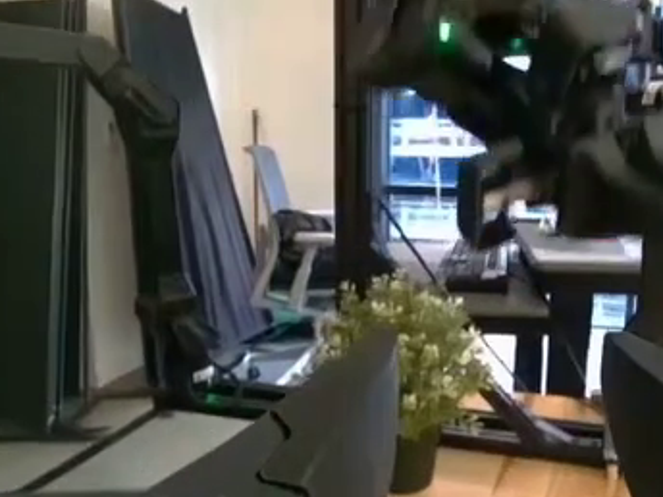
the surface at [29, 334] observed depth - 279.3 cm
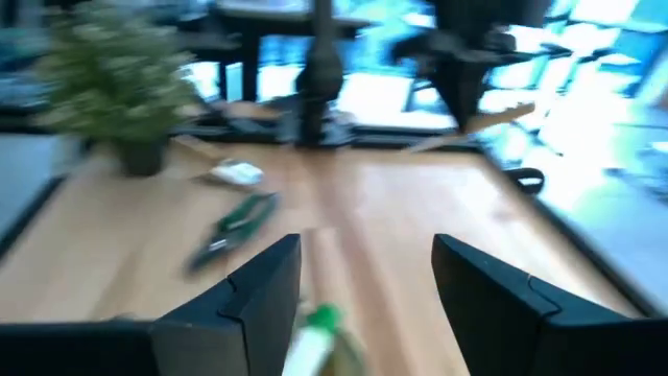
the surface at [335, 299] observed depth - 38.0 cm
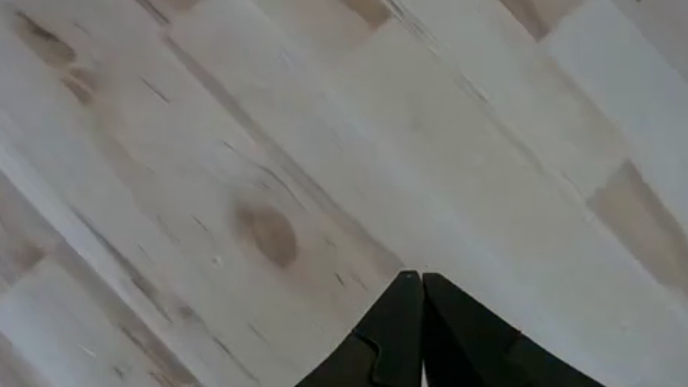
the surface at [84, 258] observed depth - 21.7 cm
